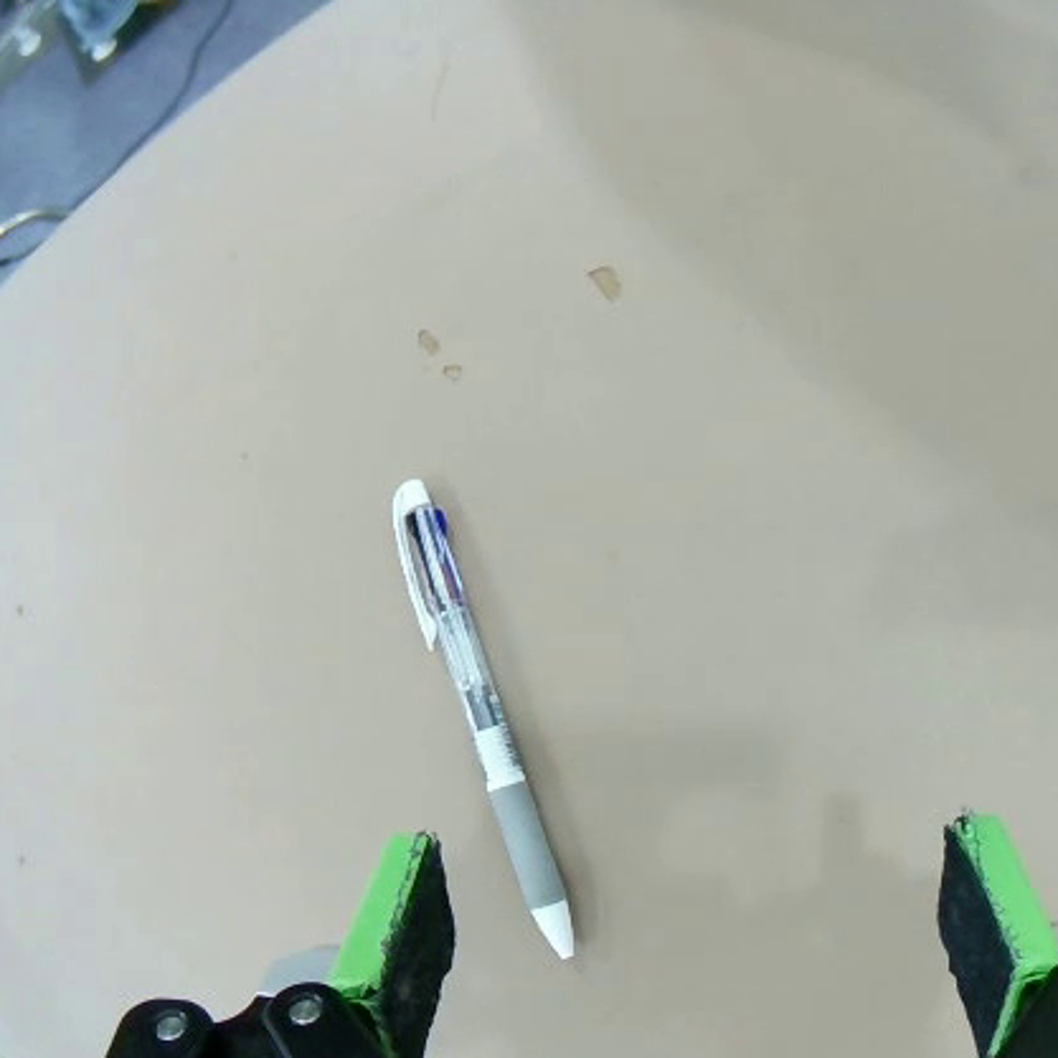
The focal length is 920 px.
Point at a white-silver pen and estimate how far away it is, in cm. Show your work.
Position in the image: (480, 711)
Endpoints: (404, 482), (558, 958)
Size in pixels = sqrt((558 - 404)^2 + (958 - 482)^2) = 500 px
Real size ≈ 14.2 cm
Distance = focal length * real size / size in pixels = 920 * 14.2 / 500 = 26.1 cm
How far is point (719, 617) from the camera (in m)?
0.247
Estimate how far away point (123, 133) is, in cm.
134.0
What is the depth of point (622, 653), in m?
0.250
